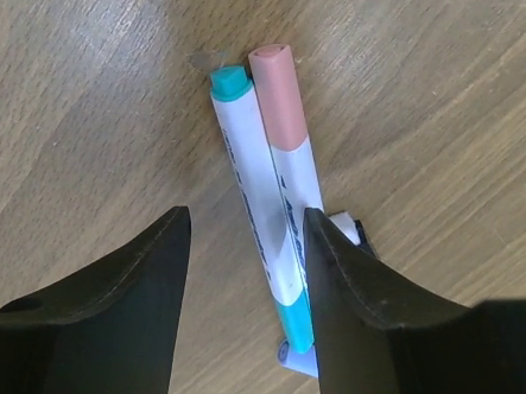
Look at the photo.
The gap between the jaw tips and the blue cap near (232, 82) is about 4 centimeters.
